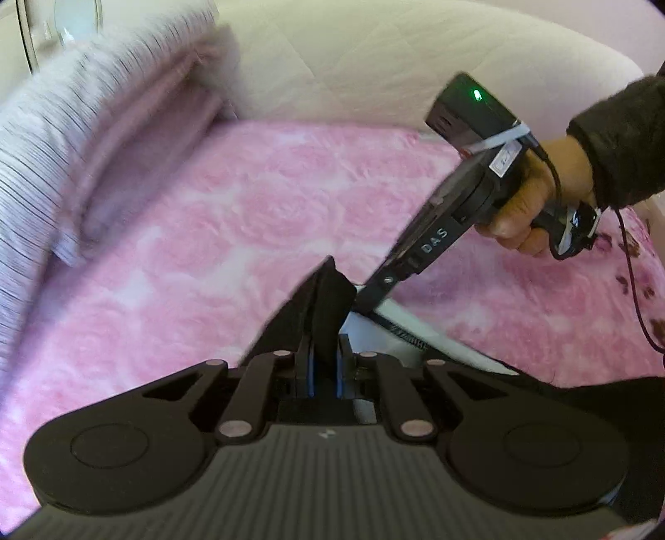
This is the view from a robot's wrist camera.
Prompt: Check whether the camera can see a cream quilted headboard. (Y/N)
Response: Y

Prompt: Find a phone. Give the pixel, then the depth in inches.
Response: not visible

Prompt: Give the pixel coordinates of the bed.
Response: 232,216

